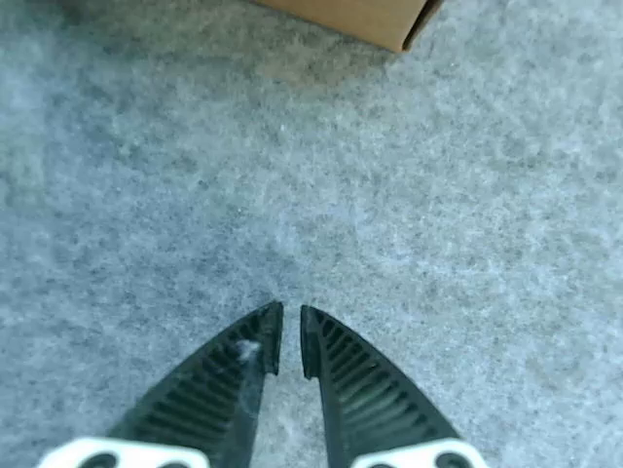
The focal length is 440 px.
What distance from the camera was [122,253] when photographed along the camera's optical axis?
129 millimetres

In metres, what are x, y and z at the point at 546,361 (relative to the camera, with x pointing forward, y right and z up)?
(0.141, 0.071, -0.040)

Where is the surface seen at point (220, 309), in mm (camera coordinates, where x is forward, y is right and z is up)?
(130, -31, -22)

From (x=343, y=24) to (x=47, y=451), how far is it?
0.15 meters

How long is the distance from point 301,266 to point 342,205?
0.02 m

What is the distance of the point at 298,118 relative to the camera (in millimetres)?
139

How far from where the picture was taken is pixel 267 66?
140 millimetres

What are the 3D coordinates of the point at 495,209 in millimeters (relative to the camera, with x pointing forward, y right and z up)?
(143, 56, 8)

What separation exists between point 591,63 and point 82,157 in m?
0.17

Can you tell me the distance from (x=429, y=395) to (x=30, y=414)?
11.5 cm

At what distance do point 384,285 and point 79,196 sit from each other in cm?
9.5

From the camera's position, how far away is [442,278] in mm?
139

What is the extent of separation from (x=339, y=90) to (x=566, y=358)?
0.11 metres

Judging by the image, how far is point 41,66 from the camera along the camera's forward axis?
0.435 feet

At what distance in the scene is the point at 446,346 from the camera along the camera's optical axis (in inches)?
5.42

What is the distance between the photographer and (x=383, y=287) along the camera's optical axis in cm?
13.7

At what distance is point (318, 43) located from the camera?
0.14 metres

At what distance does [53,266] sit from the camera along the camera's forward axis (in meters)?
0.13
